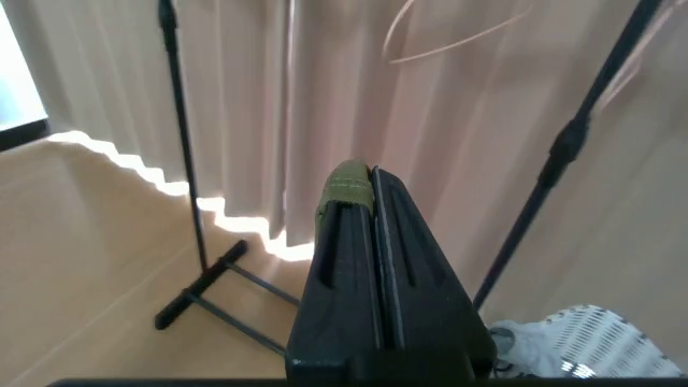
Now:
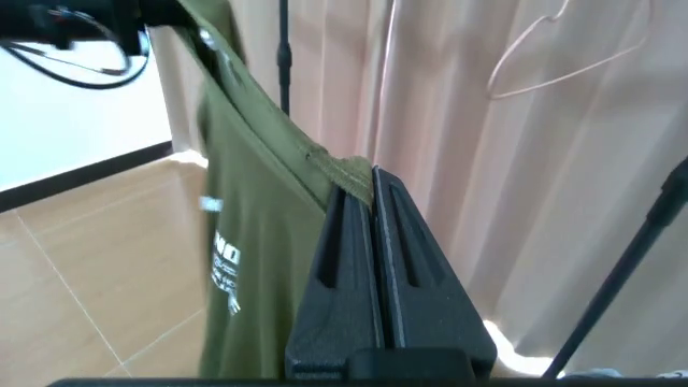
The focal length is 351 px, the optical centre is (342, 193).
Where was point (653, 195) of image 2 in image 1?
[542, 158]
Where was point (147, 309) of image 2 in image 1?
[30, 320]
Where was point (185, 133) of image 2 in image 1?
[64, 111]
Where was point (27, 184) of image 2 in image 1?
out of view
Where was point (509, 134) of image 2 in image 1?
[417, 103]
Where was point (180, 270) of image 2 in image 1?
[70, 270]
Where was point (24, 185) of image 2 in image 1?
out of view
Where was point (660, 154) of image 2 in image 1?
[547, 120]
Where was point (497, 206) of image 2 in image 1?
[409, 176]
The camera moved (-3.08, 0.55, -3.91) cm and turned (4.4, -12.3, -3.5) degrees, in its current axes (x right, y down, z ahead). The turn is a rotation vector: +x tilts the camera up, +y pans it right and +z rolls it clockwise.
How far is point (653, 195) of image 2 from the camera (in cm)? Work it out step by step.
Match in image 1: (542, 158)
Lens distortion: small
Without the rotation = (542, 158) rotated by (-4.4, 12.3, 3.5) degrees = (658, 198)
Parallax in x = 658 - 653 = 5 px, too small to triangulate
Depth ~ 71.2 cm
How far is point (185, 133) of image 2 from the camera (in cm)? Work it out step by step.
Match in image 1: (64, 111)
Lens distortion: small
Without the rotation = (64, 111) rotated by (-4.4, 12.3, 3.5) degrees = (177, 135)
Parallax in x = 177 - 185 = -8 px, too small to triangulate
Depth ~ 157.1 cm
